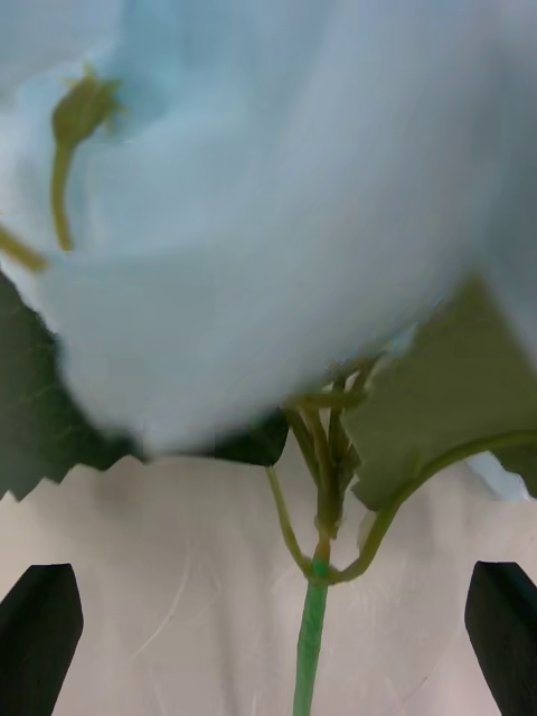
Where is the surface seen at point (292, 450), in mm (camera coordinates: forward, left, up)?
(110, -7, -23)

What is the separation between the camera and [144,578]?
0.118 metres

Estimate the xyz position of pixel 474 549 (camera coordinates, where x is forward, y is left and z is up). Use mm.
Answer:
(111, -54, -49)

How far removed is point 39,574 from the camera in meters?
0.092

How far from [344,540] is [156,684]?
6.8 cm

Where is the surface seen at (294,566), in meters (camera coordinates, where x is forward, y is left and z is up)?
(0.115, -0.008, -0.054)

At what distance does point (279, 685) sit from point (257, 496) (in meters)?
0.055

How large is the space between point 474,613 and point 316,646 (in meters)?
0.046

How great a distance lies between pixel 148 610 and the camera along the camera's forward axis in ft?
0.390

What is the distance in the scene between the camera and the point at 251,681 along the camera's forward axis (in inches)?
4.71

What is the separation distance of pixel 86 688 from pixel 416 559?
99mm

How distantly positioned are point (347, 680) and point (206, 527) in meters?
0.057

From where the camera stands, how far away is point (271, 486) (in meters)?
0.112

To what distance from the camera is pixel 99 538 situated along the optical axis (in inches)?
4.62

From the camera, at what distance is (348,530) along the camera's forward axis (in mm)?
113

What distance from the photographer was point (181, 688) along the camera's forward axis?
0.121 meters

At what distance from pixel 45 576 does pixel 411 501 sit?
86 millimetres

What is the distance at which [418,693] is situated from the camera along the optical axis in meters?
0.117
